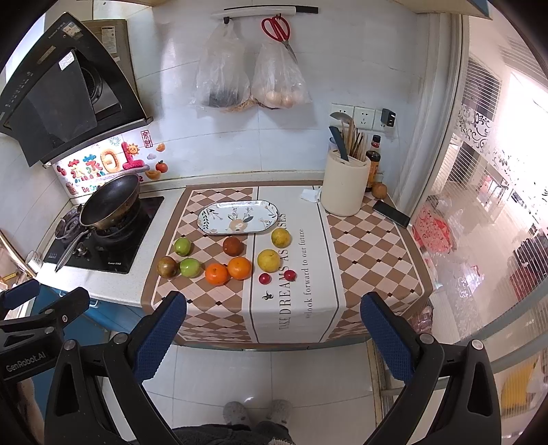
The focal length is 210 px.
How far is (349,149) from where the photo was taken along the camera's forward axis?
61.9cm

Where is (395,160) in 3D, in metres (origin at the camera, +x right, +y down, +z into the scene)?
(0.555, -0.325, 0.805)

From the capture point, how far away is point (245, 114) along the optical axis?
680 millimetres

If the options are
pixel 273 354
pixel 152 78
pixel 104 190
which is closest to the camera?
pixel 152 78

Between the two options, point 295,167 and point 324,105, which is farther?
point 295,167

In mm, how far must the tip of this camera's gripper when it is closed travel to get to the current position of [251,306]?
419

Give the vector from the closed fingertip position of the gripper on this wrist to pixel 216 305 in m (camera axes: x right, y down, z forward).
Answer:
(-0.146, 0.155, 0.388)

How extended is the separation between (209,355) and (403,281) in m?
1.138

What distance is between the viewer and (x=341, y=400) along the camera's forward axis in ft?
2.864

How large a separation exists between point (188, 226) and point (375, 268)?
63.8 cm

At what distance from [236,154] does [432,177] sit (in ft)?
2.619

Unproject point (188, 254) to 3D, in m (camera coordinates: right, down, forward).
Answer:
(-0.268, 0.069, 0.637)

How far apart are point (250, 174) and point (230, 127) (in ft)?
0.743

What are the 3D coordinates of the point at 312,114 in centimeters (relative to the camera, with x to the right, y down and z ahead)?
(14.5, -43.2, 68.1)

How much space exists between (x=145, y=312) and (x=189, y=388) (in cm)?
80.0

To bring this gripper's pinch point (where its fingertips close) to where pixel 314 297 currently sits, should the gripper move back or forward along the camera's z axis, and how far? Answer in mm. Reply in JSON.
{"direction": "forward", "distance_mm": 400}

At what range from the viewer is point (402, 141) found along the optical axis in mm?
730

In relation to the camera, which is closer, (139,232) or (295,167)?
(139,232)

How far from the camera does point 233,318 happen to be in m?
0.533

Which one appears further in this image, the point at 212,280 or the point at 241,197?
the point at 241,197

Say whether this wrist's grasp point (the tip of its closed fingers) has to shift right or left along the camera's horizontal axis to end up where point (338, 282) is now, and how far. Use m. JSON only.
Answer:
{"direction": "right", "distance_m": 0.182}

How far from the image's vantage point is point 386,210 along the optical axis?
0.742m

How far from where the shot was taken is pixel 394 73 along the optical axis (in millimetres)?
517

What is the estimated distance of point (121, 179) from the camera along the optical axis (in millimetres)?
737

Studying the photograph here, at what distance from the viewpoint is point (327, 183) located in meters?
0.697

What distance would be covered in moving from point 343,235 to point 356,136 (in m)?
0.332

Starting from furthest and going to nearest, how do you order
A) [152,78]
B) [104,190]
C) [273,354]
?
[273,354] > [104,190] > [152,78]
